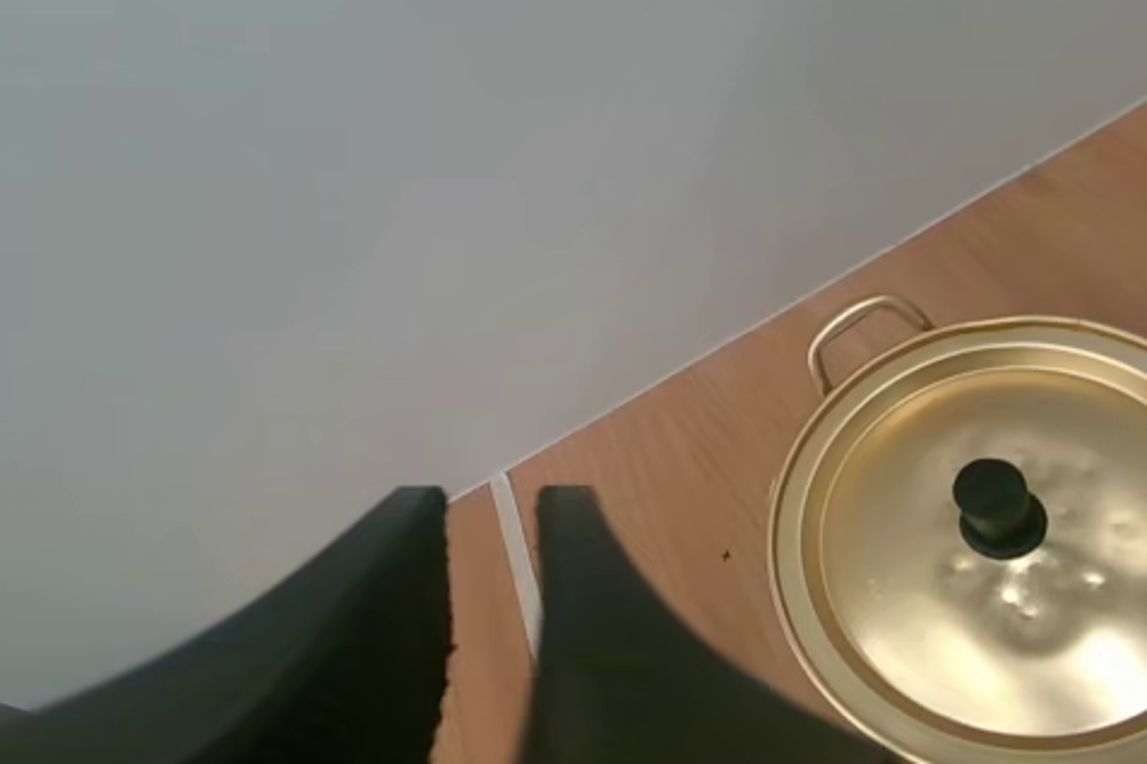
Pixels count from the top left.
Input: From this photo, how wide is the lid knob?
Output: 1.0 inches
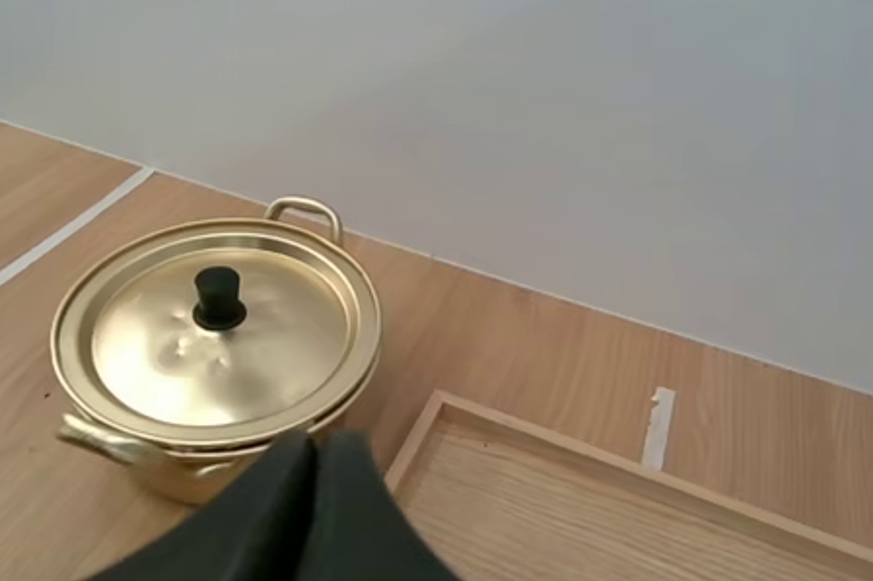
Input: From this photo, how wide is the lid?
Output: 6.6 inches
